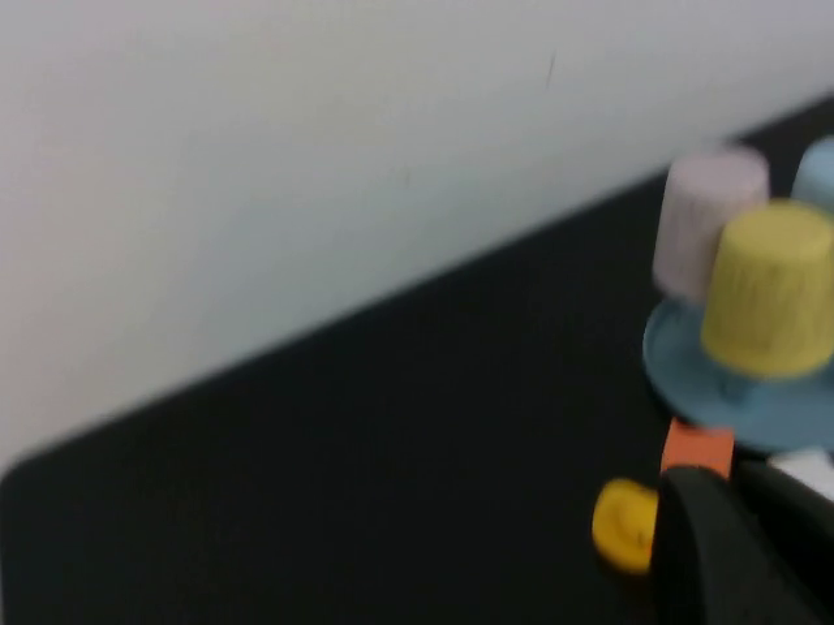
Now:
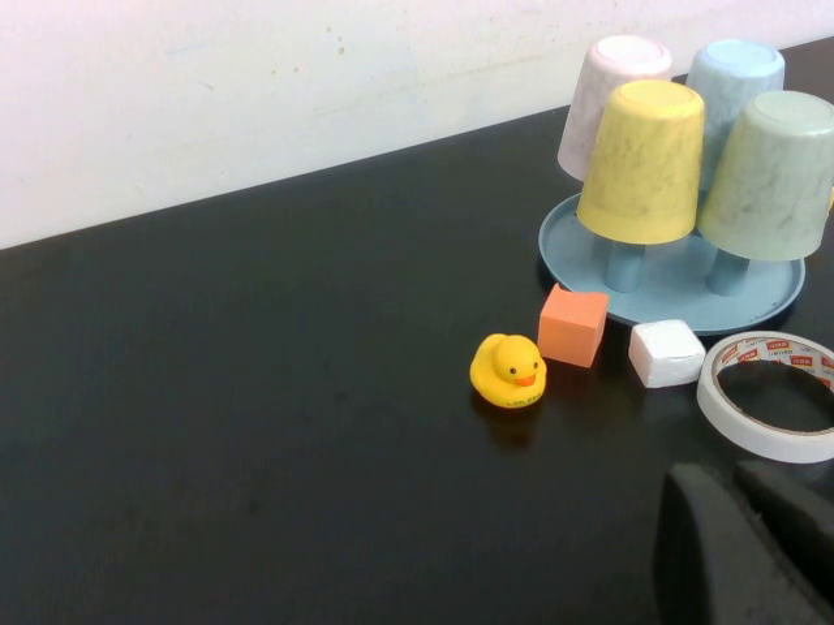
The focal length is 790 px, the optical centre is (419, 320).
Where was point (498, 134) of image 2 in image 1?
[582, 224]
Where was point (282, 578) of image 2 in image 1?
out of view
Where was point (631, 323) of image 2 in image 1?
[762, 453]
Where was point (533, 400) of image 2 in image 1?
hidden
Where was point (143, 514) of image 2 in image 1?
out of view
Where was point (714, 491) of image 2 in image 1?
on the gripper
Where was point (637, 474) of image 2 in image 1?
out of view
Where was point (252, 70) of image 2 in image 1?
[325, 219]
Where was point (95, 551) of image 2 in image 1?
out of view
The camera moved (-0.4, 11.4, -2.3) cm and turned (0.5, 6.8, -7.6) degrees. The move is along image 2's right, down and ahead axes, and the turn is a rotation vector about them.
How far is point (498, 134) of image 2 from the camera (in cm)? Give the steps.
Match in image 1: (582, 224)
Lens distortion: small
Corrected for the turn = (582, 224) rotated by (-0.5, -6.8, 7.6) degrees = (497, 248)
Shift in y = 248 − 134 = 114 px
Pixels from centre = 248 − 320 = -72 px
Depth = (focal length × move down − pixels from centre × move ahead) ÷ shift = (790 × 11.4 − (-72) × (-2.3)) ÷ 114 = (9006 − 165.6) ÷ 114 = 8840.4 ÷ 114 = 77.5 cm
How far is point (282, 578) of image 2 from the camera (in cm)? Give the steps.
Match in image 1: out of view, so can't triangulate
Depth ≈ 39.7 cm
